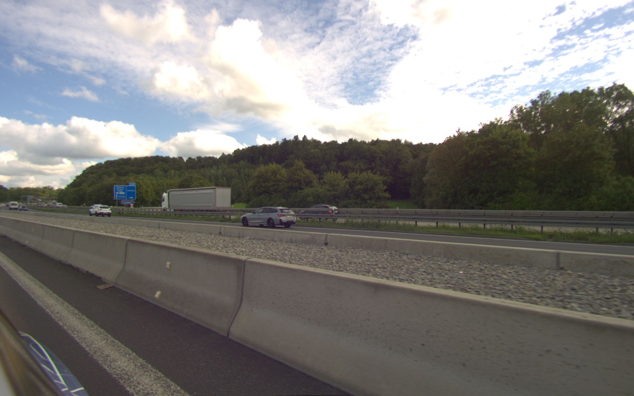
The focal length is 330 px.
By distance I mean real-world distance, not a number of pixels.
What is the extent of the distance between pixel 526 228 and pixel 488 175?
57.2 ft

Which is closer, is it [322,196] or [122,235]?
[122,235]

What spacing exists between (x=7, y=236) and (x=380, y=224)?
1963 cm

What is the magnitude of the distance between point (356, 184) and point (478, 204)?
1702cm

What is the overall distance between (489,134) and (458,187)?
6.09 m

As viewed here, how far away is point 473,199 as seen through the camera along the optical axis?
112 ft

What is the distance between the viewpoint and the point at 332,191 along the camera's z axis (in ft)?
164

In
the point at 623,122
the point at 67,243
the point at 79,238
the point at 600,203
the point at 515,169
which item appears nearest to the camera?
the point at 79,238

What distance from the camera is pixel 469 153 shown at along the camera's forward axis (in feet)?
109

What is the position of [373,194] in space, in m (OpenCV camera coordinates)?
(8.73, -0.28, 46.71)

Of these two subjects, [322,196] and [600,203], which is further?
[322,196]

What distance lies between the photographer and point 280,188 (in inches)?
2293

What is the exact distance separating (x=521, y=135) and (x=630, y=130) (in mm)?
31900

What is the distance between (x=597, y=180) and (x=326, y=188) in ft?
101

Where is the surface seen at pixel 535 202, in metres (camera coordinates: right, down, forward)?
(20.77, 0.47, 30.70)

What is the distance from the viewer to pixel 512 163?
116 feet

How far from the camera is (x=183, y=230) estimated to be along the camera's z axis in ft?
31.5

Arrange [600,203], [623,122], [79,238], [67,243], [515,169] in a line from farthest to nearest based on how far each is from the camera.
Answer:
[623,122] → [515,169] → [600,203] → [67,243] → [79,238]

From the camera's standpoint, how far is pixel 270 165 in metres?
62.5

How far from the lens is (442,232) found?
18.7 metres

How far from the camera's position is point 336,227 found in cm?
2368

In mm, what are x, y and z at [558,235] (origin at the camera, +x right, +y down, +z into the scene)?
(12278, 1850, 16396)

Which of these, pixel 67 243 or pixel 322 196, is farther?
pixel 322 196
